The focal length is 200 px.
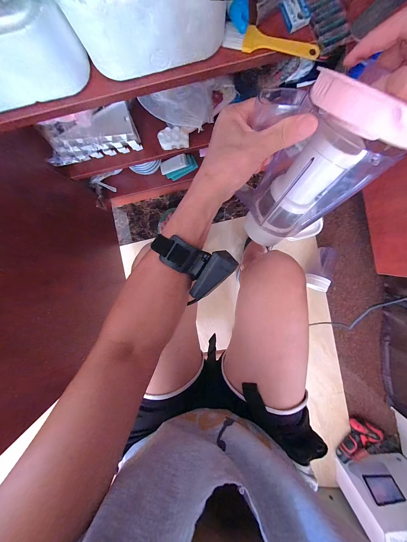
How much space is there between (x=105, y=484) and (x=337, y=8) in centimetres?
60.9

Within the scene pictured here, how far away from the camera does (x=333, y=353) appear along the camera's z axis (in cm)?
83.7

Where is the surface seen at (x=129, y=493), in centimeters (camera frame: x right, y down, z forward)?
(-6.5, 19.4, 17.8)

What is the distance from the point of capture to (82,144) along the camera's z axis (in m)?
0.461

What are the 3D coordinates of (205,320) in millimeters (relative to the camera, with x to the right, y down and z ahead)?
(7, 208, 853)

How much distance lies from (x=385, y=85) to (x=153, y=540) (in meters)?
0.416

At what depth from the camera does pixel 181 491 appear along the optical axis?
0.199 m

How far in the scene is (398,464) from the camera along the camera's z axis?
2.782 feet

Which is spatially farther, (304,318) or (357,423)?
(357,423)

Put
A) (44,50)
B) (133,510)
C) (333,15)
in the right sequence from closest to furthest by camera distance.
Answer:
(133,510) → (44,50) → (333,15)

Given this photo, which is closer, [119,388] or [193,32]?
[119,388]

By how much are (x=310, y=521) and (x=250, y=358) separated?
7.77 inches

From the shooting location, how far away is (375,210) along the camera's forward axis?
0.668 meters

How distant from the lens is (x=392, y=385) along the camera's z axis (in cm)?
82.0

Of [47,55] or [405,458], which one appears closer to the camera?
[47,55]

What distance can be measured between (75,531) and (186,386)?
0.806ft

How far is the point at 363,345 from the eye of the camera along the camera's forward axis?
2.767ft

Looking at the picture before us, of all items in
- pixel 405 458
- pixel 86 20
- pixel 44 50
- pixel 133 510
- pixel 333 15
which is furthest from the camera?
pixel 405 458

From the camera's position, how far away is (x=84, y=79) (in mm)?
291

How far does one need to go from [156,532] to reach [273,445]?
0.769 ft

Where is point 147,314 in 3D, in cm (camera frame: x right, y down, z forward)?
(-6.9, 5.3, 25.2)

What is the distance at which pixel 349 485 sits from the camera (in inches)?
31.66

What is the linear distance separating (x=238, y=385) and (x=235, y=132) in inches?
15.81
